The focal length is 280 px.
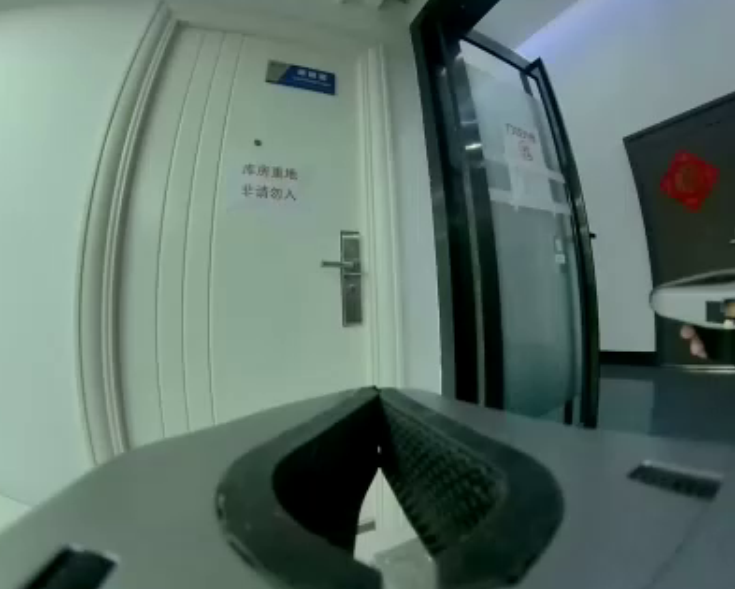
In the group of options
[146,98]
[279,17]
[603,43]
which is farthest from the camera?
[603,43]

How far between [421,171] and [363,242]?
0.45 meters

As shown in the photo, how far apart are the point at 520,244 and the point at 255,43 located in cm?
146.9

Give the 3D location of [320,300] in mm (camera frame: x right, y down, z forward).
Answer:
(-159, 21, 963)

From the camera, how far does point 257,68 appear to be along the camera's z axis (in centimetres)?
88.1

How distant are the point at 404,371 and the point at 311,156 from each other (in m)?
0.88

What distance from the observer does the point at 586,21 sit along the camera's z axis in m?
2.37

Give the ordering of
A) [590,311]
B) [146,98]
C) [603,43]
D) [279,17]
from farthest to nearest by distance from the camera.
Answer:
[603,43], [590,311], [279,17], [146,98]

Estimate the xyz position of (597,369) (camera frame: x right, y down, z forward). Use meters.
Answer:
(1.274, 0.471, 1.324)

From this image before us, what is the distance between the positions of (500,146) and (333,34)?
3.250ft

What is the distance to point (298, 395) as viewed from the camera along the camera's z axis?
914mm

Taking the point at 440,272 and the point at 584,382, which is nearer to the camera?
the point at 440,272

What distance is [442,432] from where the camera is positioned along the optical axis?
78 millimetres

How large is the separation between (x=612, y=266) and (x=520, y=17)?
406.5 cm

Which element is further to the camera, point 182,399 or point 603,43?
point 603,43

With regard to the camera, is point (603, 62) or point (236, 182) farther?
point (603, 62)

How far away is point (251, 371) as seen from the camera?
0.86 m

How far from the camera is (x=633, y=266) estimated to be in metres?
2.85

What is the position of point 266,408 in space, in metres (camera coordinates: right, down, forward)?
(-0.318, 0.368, 0.868)

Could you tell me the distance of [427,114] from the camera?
1.16 meters

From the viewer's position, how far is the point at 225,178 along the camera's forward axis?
0.84m

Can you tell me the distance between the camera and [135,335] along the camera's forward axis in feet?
2.35

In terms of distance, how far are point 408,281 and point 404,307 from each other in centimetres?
10.2
